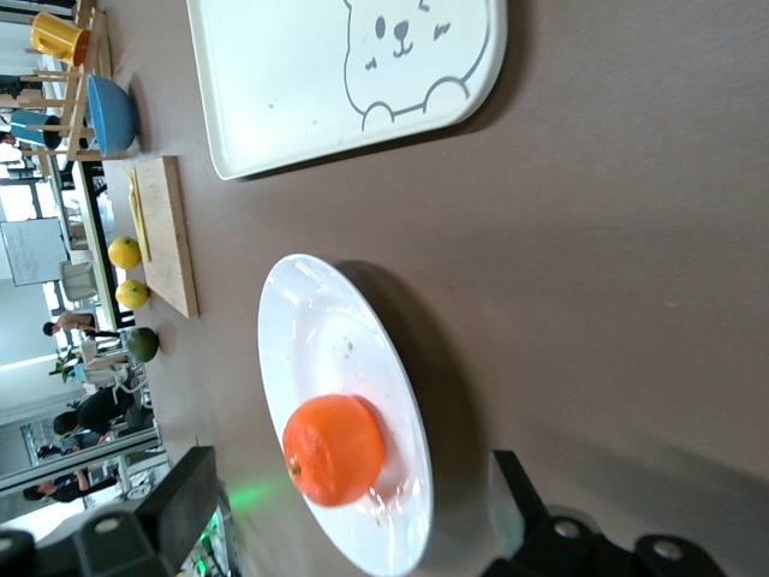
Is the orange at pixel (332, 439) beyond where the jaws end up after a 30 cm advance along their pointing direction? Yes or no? No
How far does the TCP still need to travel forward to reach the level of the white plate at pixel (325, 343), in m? 0.204 m
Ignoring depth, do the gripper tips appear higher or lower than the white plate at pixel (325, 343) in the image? Lower
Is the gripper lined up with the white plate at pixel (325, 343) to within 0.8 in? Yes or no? No
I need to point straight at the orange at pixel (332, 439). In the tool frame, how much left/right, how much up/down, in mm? Left 24 mm / down 53 mm
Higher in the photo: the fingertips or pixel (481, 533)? The fingertips
